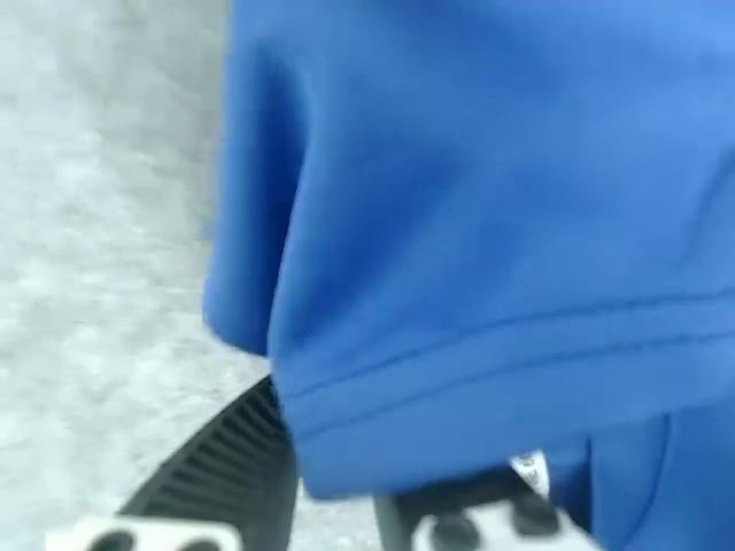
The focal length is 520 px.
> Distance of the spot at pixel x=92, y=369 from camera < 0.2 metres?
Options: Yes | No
Yes
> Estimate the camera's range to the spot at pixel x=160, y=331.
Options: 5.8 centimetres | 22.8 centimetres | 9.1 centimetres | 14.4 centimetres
14.4 centimetres
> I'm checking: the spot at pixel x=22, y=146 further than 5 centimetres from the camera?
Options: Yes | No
Yes
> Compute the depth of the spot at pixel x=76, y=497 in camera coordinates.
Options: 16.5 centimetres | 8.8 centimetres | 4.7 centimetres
16.5 centimetres
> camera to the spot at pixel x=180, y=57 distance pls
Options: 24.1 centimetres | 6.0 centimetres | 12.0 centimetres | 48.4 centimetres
12.0 centimetres
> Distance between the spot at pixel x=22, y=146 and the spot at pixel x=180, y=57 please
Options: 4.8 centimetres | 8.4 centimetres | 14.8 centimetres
4.8 centimetres
